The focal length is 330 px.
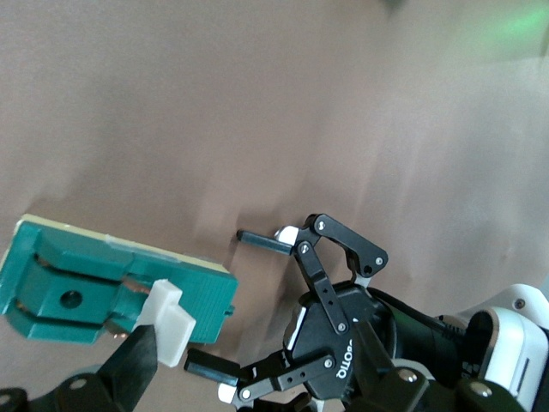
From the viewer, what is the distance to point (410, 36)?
0.287 m

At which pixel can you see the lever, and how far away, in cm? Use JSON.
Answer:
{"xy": [171, 330], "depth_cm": 14.5}

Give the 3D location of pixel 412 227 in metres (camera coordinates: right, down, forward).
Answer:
(0.137, 0.020, 0.334)

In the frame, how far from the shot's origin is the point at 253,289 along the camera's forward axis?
25.1cm

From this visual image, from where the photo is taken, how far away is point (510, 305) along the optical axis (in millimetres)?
220

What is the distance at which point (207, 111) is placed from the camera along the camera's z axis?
0.209m

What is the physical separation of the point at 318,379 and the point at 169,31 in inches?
9.30

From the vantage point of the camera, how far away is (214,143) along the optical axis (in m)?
0.216

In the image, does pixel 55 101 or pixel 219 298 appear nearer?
pixel 55 101

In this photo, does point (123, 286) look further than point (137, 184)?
No

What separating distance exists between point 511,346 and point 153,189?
8.80 inches

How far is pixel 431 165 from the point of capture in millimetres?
332

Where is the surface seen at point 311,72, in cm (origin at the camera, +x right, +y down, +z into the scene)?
(2.6, -9.9, 24.3)

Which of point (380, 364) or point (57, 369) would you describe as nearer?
point (380, 364)

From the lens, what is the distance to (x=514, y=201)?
42.8cm

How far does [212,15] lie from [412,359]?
0.810ft

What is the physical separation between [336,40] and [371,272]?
17.2 cm

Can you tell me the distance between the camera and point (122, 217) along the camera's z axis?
195 millimetres
